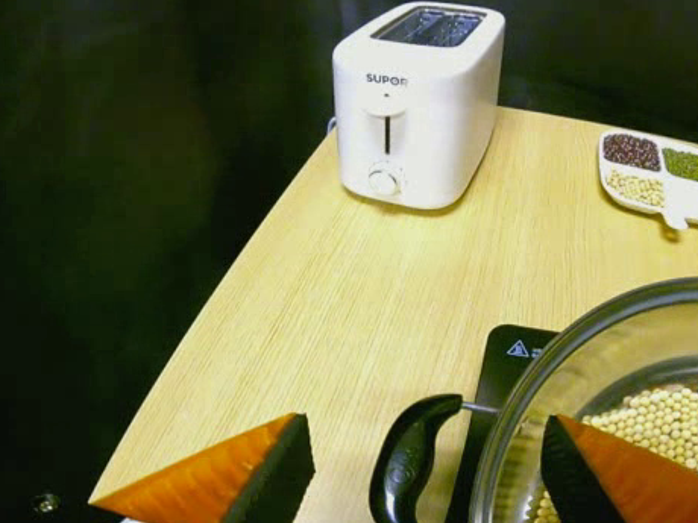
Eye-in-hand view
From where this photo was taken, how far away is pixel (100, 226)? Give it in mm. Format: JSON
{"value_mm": 359}
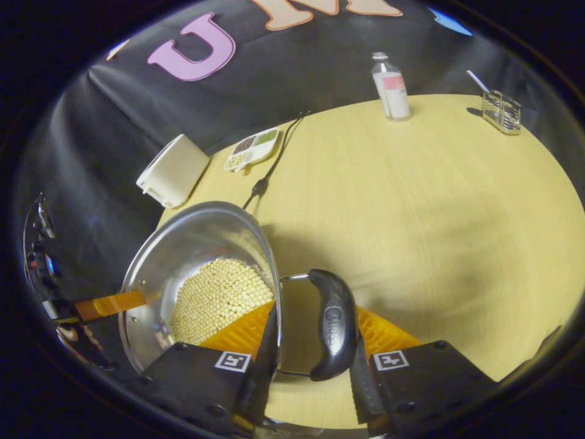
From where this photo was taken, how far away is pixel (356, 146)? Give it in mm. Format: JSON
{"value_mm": 354}
